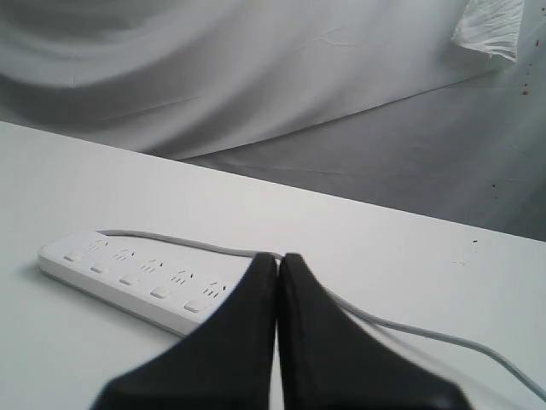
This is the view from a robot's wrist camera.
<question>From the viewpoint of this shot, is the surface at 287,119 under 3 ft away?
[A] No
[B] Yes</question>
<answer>[A]</answer>
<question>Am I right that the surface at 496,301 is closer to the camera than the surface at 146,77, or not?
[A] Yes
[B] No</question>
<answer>[A]</answer>
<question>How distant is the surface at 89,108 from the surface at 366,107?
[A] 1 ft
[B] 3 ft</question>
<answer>[B]</answer>
